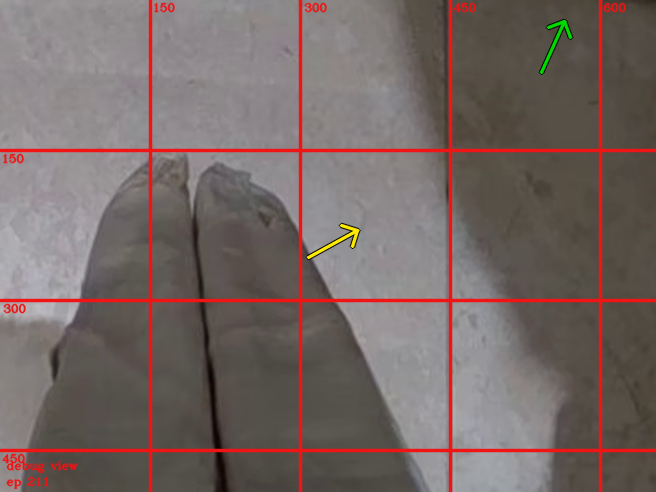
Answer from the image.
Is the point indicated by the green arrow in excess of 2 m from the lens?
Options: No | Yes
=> No
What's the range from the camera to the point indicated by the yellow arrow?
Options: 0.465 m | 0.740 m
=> 0.740 m
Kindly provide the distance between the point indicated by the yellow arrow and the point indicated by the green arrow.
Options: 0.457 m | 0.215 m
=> 0.215 m
